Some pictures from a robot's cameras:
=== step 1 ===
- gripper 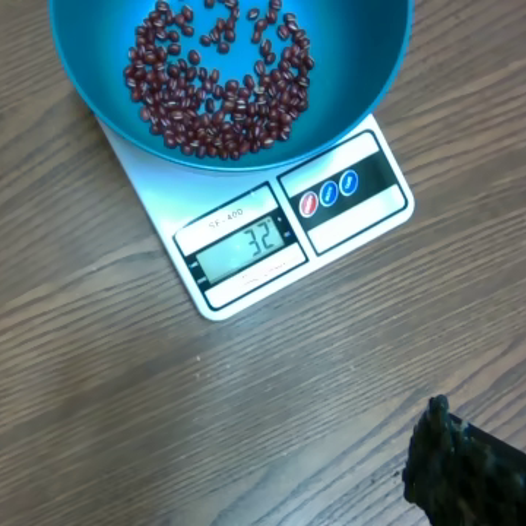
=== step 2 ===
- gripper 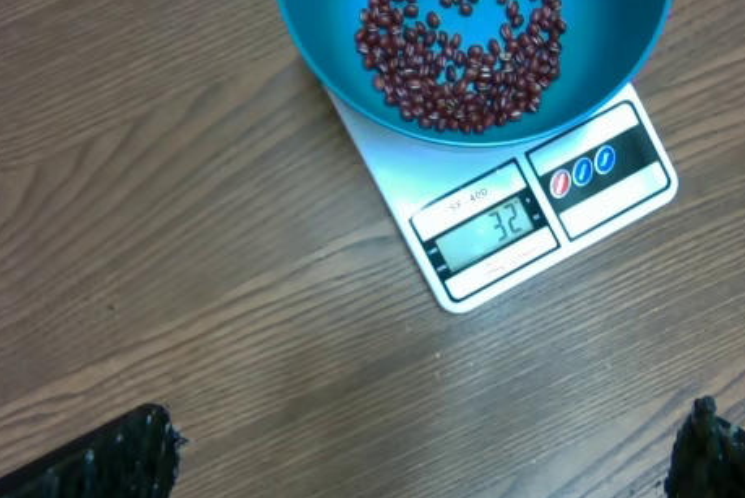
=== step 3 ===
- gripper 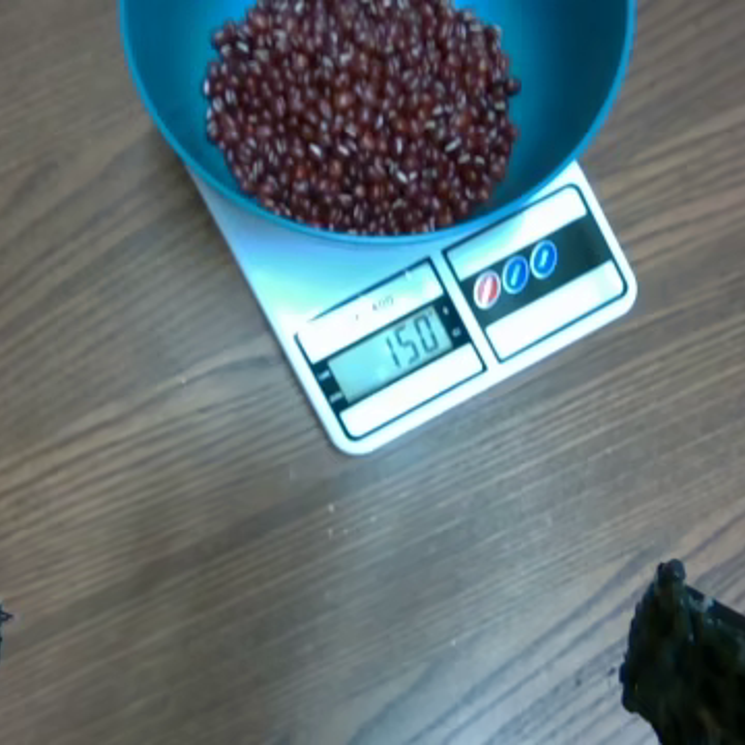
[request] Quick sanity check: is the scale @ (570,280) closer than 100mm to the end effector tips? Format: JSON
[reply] {"estimate": false}
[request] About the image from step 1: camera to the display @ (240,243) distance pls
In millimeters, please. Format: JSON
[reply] {"estimate_mm": 290}
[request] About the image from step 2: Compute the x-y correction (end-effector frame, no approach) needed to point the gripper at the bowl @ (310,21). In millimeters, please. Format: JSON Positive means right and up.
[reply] {"right_mm": -56, "up_mm": 60}
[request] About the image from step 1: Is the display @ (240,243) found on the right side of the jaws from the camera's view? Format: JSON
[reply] {"estimate": true}
